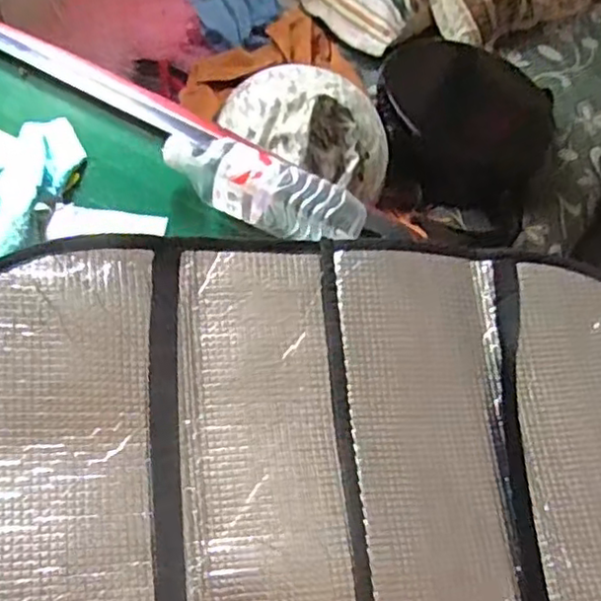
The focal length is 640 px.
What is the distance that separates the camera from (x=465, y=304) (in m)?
0.487

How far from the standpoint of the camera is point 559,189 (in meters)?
1.280

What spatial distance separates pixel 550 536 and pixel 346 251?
23.8 cm

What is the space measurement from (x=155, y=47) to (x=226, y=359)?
1102 mm

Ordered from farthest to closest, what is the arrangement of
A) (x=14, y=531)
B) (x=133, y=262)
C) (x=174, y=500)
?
(x=133, y=262)
(x=174, y=500)
(x=14, y=531)

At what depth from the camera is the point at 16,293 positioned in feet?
1.251

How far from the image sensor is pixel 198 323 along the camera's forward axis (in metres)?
0.431

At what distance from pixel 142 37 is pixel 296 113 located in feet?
1.512

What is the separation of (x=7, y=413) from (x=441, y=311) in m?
0.304

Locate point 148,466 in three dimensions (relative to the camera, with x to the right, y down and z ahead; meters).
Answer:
(-0.096, 0.104, 0.379)

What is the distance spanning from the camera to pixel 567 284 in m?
0.510

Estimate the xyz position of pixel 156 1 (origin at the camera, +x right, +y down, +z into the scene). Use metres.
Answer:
(-0.285, -0.551, 1.357)

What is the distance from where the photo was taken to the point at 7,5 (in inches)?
46.28

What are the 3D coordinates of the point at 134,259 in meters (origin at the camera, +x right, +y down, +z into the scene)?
(-0.110, -0.024, 0.426)

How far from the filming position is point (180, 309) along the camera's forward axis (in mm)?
428

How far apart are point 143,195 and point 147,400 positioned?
0.413 metres

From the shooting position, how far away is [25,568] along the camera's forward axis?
0.322 m

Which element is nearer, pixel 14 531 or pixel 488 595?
pixel 14 531

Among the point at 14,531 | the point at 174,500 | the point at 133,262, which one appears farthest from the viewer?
the point at 133,262

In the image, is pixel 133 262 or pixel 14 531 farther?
pixel 133 262

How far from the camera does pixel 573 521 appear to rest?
418mm

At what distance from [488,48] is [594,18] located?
1.080 feet
